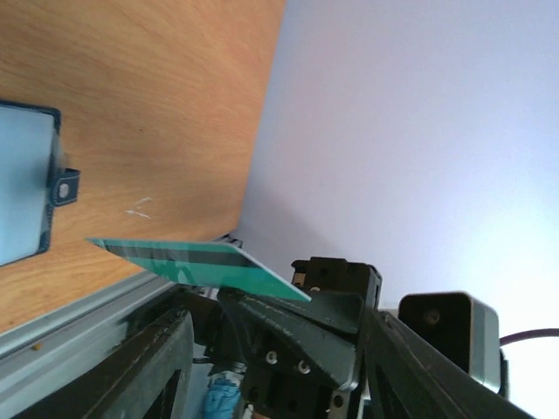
the point at column 191, row 114 distance from viewpoint (millimeters): 417
the point at column 39, row 112 depth from viewpoint (millimeters): 211
distance the point at column 76, row 145 to the point at column 303, row 360 (millimeters): 222
viewer distance to the point at column 76, row 145 (millimeters): 255
farther item, the point at column 172, row 391 vs the point at column 303, row 360: point at column 303, row 360
